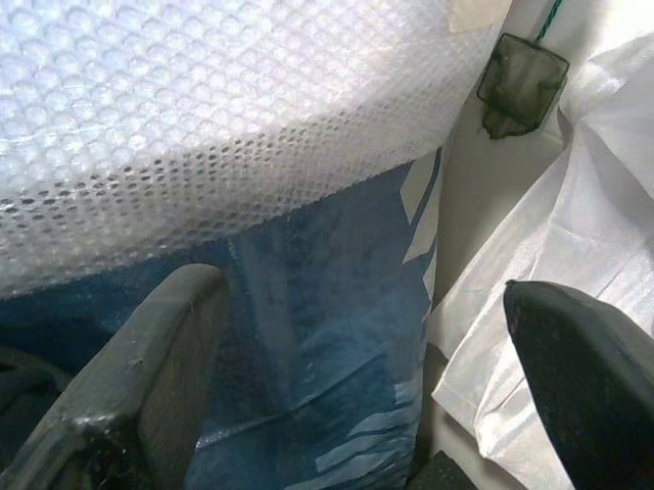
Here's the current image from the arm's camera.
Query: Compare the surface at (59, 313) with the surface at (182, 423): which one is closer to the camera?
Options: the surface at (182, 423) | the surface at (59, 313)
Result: the surface at (182, 423)
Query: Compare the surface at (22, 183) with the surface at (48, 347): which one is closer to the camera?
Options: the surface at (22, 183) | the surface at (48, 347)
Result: the surface at (22, 183)
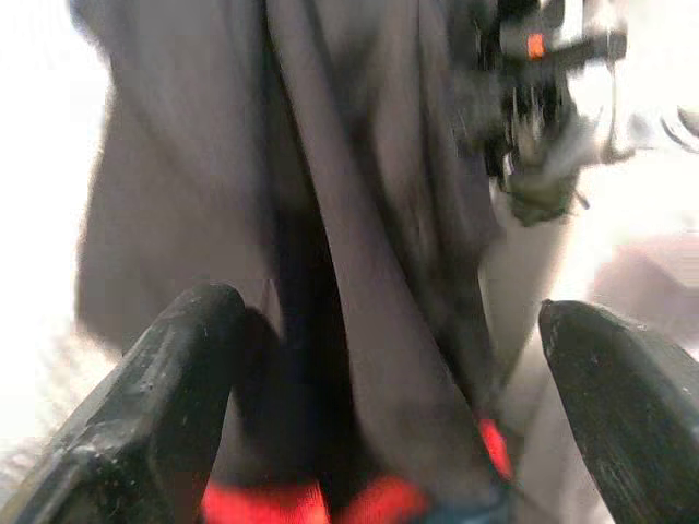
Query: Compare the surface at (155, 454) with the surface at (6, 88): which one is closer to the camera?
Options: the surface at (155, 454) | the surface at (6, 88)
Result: the surface at (155, 454)
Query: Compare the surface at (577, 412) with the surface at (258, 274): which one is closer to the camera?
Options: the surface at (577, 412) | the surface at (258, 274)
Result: the surface at (577, 412)
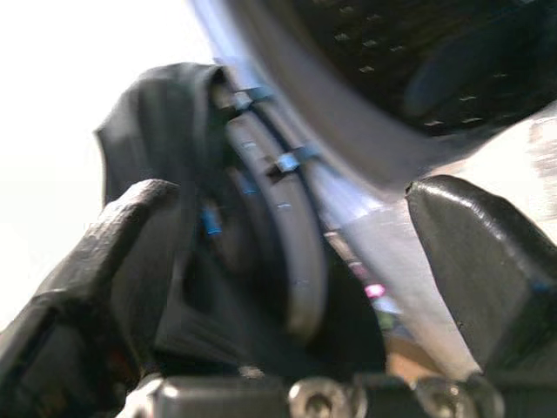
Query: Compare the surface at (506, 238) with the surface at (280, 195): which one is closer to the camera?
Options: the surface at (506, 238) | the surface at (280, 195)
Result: the surface at (506, 238)
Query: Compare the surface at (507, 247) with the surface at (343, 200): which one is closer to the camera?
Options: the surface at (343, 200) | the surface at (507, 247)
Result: the surface at (507, 247)
